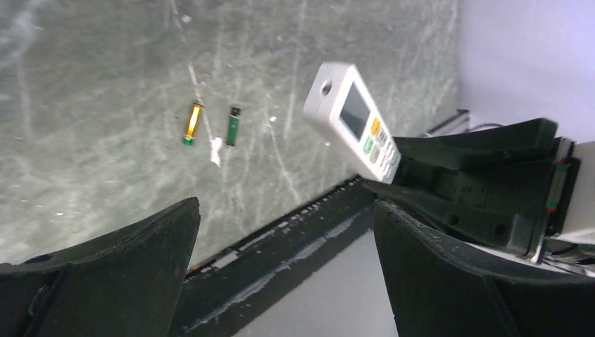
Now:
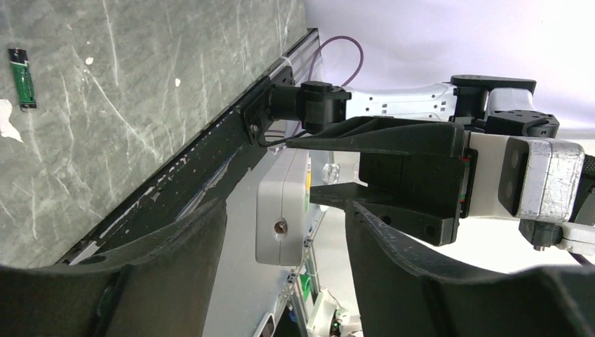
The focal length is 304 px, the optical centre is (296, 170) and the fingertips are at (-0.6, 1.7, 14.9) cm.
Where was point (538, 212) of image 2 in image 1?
out of view
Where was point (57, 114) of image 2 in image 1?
[243, 152]
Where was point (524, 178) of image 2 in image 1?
out of view
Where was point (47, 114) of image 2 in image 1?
[238, 151]
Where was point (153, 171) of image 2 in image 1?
[290, 209]
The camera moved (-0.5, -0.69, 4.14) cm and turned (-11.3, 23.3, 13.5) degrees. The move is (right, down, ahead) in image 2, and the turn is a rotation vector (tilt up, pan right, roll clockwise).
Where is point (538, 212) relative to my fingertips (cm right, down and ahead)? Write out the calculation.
In image 1: out of view, so can't triangulate
Estimated depth ≈ 15.3 cm
Right of the camera ≈ 12.4 cm
Down from the camera ≈ 2.1 cm
Offset = (right, down, depth) - fingertips = (12.4, 2.1, 15.3) - (-0.6, 1.7, 14.9) = (13.0, 0.4, 0.4) cm
Between the fingers? no
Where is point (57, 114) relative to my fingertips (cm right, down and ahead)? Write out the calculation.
In image 1: (243, 152)
Lens distortion: small, but the shift is too small to rely on once the turn is undone
Estimated depth ≈ 25.4 cm
Right of the camera ≈ -20.3 cm
Down from the camera ≈ -4.8 cm
Offset = (right, down, depth) - fingertips = (-20.3, -4.8, 25.4) - (-0.6, 1.7, 14.9) = (-19.7, -6.5, 10.5) cm
Between the fingers? no
